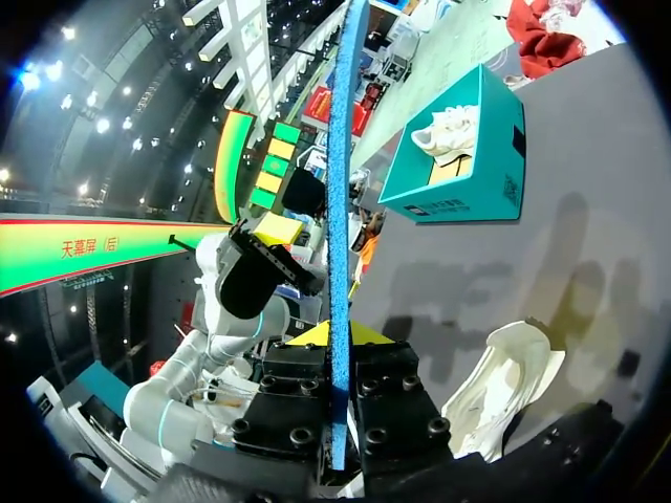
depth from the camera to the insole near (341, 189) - 6.7 cm.
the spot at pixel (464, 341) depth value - 31.4 cm.
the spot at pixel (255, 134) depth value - 712.9 cm.
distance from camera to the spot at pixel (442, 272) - 45.1 cm.
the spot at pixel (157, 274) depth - 572.5 cm.
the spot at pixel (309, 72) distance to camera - 700.7 cm.
